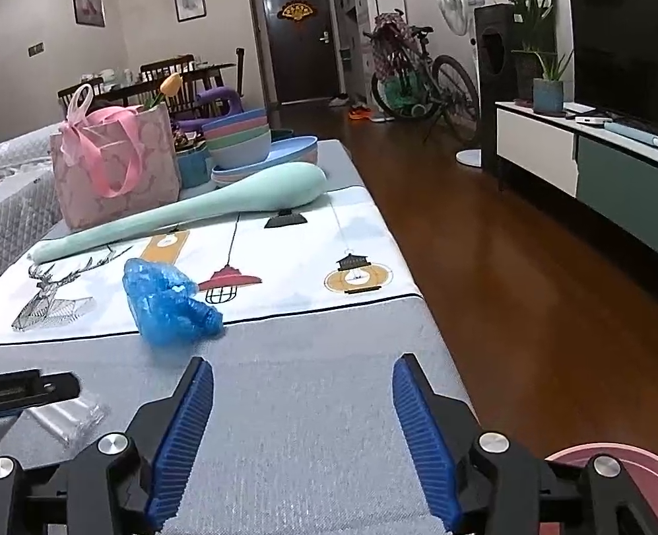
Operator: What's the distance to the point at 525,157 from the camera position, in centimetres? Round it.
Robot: The depth is 145 cm.
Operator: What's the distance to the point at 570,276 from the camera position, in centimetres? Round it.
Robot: The depth is 110 cm.
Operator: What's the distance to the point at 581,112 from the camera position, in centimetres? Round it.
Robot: The depth is 118 cm.
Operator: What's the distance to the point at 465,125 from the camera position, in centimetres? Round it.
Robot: The depth is 248 cm.
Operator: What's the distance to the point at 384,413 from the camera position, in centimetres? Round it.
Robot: The depth is 24 cm.
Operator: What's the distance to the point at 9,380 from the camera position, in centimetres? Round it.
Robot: The depth is 17 cm.
